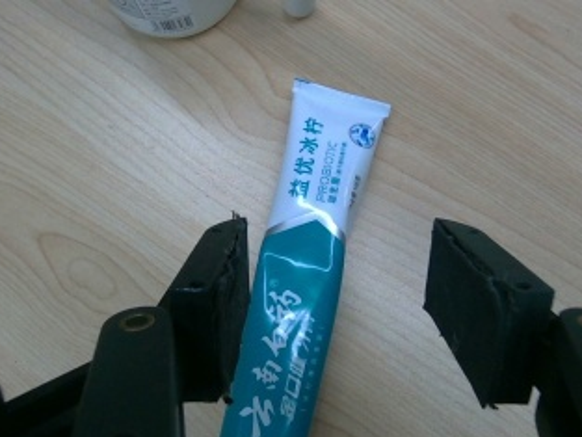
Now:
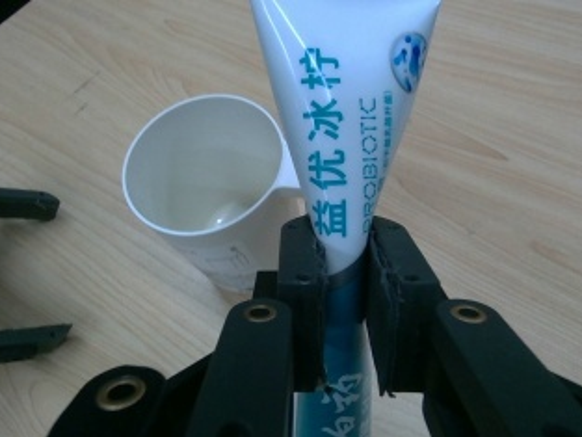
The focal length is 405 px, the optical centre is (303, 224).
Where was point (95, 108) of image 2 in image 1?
out of view
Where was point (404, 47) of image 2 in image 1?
moved
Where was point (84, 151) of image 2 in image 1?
out of view
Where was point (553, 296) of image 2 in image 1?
[523, 73]
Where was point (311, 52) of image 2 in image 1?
moved
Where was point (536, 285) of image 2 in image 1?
[507, 60]
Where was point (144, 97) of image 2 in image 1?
out of view
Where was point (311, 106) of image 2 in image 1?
moved
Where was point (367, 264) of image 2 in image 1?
moved
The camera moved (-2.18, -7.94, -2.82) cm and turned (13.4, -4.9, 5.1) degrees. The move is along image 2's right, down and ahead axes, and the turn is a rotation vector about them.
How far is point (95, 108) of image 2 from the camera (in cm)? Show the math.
Same point in image 1: out of view, so can't triangulate
Depth: about 33.7 cm
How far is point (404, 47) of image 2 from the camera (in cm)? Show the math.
Same point in image 1: it moved, so can't triangulate
Depth: about 7.2 cm
